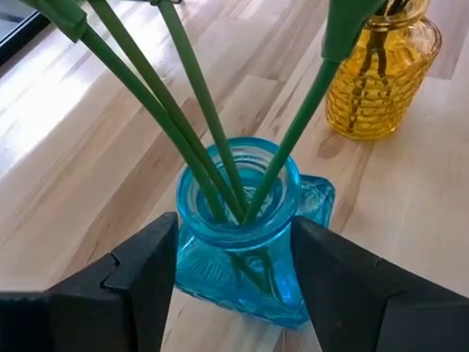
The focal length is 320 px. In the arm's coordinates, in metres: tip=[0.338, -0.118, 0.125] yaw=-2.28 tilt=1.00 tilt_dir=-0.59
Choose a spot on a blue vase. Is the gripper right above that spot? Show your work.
Blue vase: pixel (234, 267)
Going straight down, the gripper lands at: (239, 231)
Error right in the picture ≈ -0.006 m
Error up in the picture ≈ -0.001 m
Picture right, in the arm's axes = (cos(yaw), sin(yaw)) = (cos(-2.28), sin(-2.28)) = (-0.651, -0.759)
Picture up, in the arm's axes = (-sin(yaw), cos(yaw)) = (0.759, -0.651)
Move = error right * picture right + error up * picture up = -0.006 * (-0.651, -0.759) + (-0.001) * (0.759, -0.651) = (0.003, 0.005) m
Goal = tip + move = (0.338, -0.118) + (0.003, 0.005) = (0.341, -0.113) m
Distance to move = sqrt(0.003^2 + 0.005^2) = 0.006 m
Lined up (within 0.02 m)? 0.006 < 0.02, so yes
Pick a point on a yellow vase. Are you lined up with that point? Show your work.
Yellow vase: pixel (379, 77)
Going straight down, the gripper lands at: (239, 231)
Error right in the picture ≈ 0.093 m
Error up in the picture ≈ 0.128 m
Picture right, in the arm's axes = (cos(yaw), sin(yaw)) = (cos(-2.28), sin(-2.28)) = (-0.651, -0.759)
Picture up, in the arm's axes = (-sin(yaw), cos(yaw)) = (0.759, -0.651)
Move = error right * picture right + error up * picture up = 0.093 * (-0.651, -0.759) + 0.128 * (0.759, -0.651) = (0.037, -0.154) m
Goal = tip + move = (0.338, -0.118) + (0.037, -0.154) = (0.375, -0.272) m
Distance to move = sqrt(0.037^2 + (-0.154)^2) = 0.158 m
Lined up (within 0.02 m)? 0.158 >= 0.02, so no
